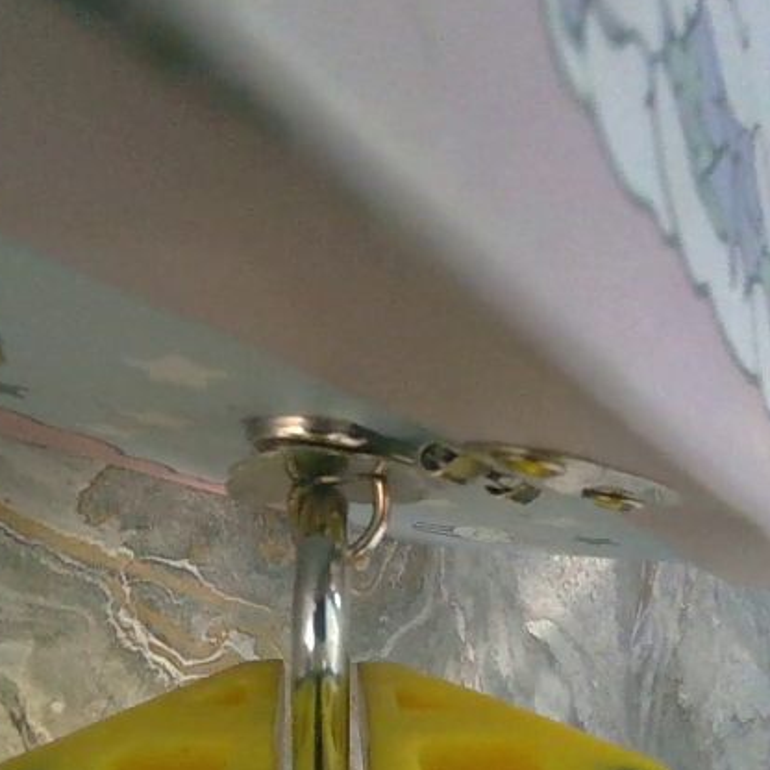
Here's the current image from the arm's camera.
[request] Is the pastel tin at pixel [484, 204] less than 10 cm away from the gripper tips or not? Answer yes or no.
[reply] Yes
